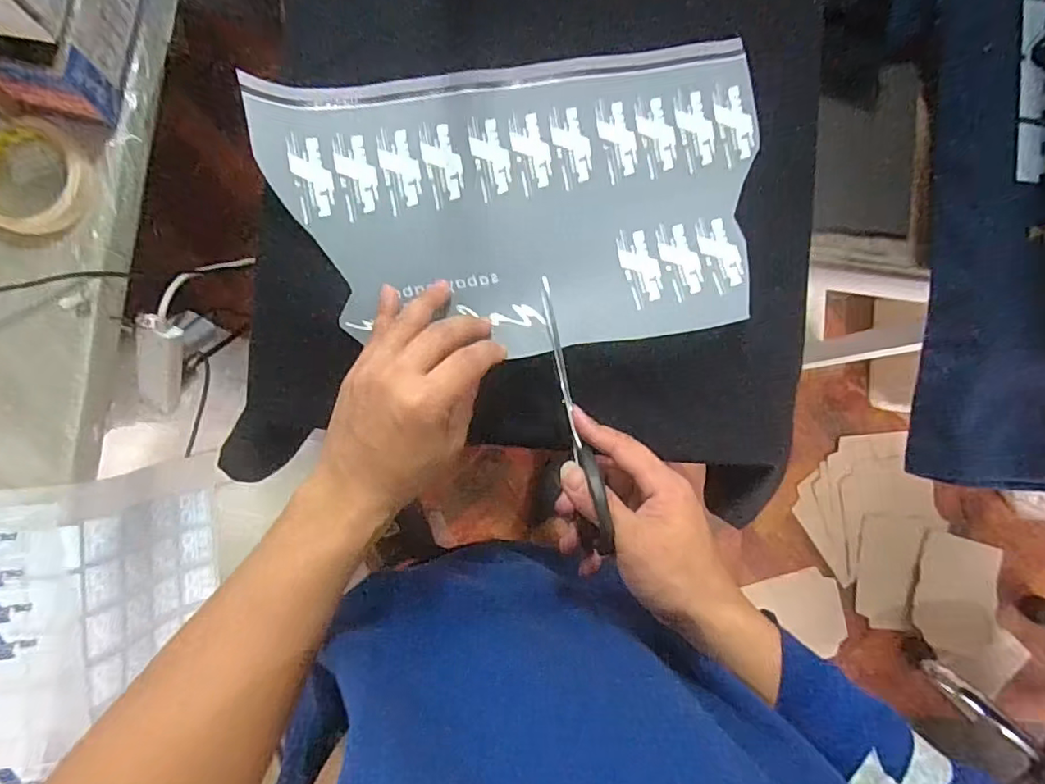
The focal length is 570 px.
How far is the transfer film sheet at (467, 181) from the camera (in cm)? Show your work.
Edge pixels: (260, 171), (760, 138)
Actual size: about 35.4 cm
Size in pixels = sqrt((760 - 260)^2 + (171 - 138)^2) = 501 px
Distance = focal length * actual size / size in pixels = 570 * 35.4 / 501 = 40.3 cm
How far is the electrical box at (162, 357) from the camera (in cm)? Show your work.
Edge pixels: (158, 316), (158, 412)
Actual size: about 10.3 cm
Size in pixels = 412 - 316 = 96 px
Distance = focal length * actual size / size in pixels = 570 * 10.3 / 96 = 61.2 cm
